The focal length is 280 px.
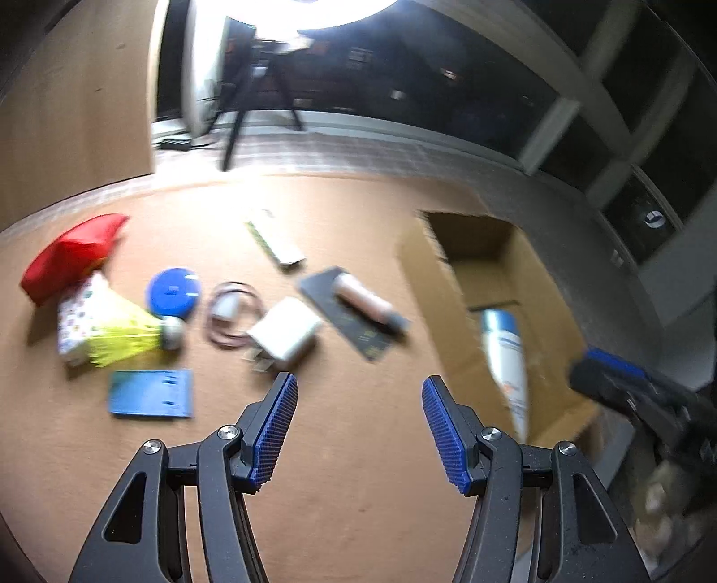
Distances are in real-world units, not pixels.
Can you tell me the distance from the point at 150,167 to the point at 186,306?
0.847 feet

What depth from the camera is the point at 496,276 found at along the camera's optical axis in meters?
0.341

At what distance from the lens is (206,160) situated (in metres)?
0.320

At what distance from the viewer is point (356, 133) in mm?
472

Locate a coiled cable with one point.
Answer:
(231, 314)

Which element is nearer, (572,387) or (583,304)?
(572,387)

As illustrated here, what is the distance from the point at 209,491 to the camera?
5.0 centimetres

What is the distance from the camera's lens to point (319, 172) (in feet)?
1.169

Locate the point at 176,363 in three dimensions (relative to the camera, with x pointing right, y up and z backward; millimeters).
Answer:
(-148, -47, -184)

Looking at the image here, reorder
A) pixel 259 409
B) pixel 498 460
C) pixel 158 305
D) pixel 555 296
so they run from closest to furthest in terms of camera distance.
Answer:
pixel 498 460 < pixel 259 409 < pixel 158 305 < pixel 555 296

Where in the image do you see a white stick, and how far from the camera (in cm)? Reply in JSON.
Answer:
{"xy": [276, 240], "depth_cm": 26.4}

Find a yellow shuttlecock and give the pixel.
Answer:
(121, 337)

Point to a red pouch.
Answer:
[72,256]

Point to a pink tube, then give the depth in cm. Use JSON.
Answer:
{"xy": [363, 301], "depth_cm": 24.7}

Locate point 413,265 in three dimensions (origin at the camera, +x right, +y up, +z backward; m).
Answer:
(0.055, 0.041, -0.279)

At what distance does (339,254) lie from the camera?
28.8cm

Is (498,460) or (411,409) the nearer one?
(498,460)

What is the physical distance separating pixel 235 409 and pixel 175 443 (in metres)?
0.058

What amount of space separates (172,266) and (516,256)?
40.9 centimetres

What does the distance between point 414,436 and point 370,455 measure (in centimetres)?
4.2

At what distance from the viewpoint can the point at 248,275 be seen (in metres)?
0.245

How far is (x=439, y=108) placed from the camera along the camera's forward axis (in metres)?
0.507

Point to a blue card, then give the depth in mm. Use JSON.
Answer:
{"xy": [153, 395], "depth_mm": 161}
